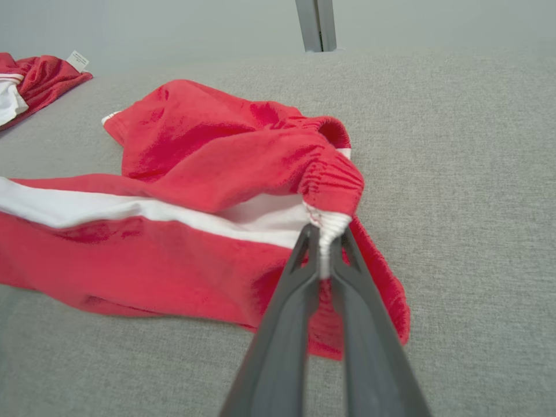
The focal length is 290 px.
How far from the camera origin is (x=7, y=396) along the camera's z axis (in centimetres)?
20.3

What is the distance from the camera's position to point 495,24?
0.499 m

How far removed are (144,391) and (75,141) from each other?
30.2 centimetres

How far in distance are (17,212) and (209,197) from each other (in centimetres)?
15.4

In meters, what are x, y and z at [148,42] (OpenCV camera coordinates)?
(-0.328, -0.424, 0.761)

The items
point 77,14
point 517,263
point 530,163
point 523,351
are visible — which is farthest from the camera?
point 77,14

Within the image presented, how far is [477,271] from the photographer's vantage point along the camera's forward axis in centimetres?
15.4

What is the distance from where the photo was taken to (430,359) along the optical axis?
0.139m

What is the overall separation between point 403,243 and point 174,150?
0.614ft

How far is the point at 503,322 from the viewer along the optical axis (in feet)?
0.450

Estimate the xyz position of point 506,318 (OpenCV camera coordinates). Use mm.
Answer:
(123, 60, 138)

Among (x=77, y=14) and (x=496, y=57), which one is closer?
(x=496, y=57)

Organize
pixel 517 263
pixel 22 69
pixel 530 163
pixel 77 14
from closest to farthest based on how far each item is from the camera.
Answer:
pixel 517 263
pixel 530 163
pixel 22 69
pixel 77 14

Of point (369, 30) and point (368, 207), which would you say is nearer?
point (368, 207)

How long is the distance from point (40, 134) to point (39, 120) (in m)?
0.052

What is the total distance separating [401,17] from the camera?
21.56 inches

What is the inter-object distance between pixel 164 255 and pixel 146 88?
31.7 cm

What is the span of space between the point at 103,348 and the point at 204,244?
11.7cm

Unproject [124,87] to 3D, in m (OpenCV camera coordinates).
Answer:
(-0.216, -0.171, 0.428)

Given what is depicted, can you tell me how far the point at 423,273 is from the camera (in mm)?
162

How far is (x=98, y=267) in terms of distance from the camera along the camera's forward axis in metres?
0.198

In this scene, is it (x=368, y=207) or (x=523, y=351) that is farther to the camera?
(x=368, y=207)

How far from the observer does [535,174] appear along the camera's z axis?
0.583 ft
